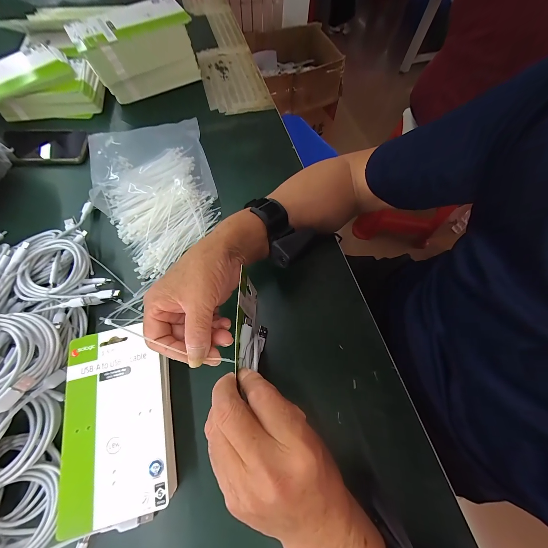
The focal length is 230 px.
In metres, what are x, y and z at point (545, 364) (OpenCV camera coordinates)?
(0.192, 0.064, 0.165)

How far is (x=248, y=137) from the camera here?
17.90 inches

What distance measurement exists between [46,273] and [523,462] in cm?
53.0

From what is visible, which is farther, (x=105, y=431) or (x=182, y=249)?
(x=182, y=249)

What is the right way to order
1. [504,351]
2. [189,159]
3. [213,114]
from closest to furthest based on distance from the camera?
[504,351]
[189,159]
[213,114]

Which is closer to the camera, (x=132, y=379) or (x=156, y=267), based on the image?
(x=132, y=379)

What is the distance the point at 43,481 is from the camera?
0.787ft

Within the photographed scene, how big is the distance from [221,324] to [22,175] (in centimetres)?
46.7

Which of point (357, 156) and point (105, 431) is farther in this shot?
point (357, 156)

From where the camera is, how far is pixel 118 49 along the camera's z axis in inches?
14.71

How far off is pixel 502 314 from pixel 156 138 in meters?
0.55

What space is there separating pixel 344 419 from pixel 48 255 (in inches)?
16.91

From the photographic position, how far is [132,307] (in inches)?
12.64

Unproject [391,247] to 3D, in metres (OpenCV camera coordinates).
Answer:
(0.598, -0.136, 1.195)

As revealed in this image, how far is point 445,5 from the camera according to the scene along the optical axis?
1191 mm

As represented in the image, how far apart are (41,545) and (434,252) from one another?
140.4 cm

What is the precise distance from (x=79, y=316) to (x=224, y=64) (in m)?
0.58

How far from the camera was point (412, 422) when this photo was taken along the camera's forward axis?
0.27 metres

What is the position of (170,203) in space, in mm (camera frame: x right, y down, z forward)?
(-160, -109, 365)

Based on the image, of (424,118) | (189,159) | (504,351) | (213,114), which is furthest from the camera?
(424,118)

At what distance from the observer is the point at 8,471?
0.748 feet

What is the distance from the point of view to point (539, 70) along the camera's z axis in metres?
0.18

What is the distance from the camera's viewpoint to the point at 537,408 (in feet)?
0.56
